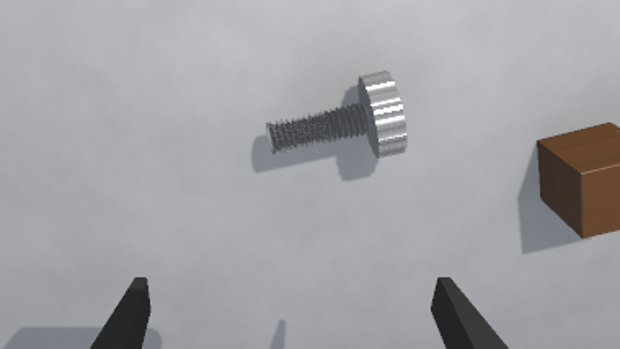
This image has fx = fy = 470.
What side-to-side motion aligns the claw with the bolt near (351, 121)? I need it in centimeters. 3.3 cm right
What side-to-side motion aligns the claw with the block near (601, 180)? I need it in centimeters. 14.4 cm right
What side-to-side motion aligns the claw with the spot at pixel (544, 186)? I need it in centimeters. 14.1 cm right
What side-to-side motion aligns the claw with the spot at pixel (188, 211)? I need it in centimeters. 4.7 cm left
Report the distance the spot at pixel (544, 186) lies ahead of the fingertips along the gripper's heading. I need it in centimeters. 11.3 cm
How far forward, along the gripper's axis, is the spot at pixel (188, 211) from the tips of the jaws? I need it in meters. 0.117 m
